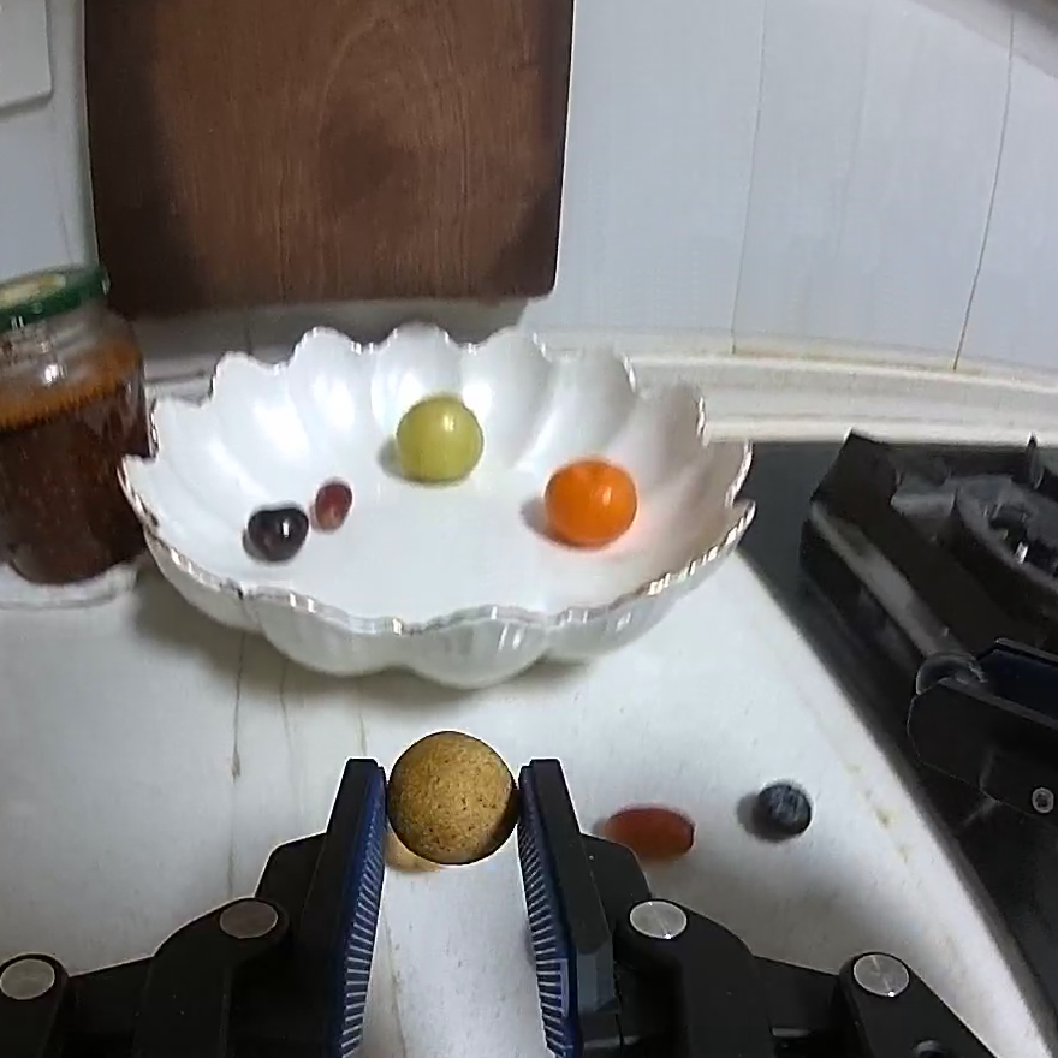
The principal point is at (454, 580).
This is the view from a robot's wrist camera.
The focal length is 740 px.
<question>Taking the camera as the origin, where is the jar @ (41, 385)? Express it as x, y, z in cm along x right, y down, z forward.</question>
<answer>(-17.9, -9.0, 27.8)</answer>
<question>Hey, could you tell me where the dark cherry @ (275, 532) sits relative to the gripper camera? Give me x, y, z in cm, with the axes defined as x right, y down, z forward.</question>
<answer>(-8.1, -2.8, 33.5)</answer>
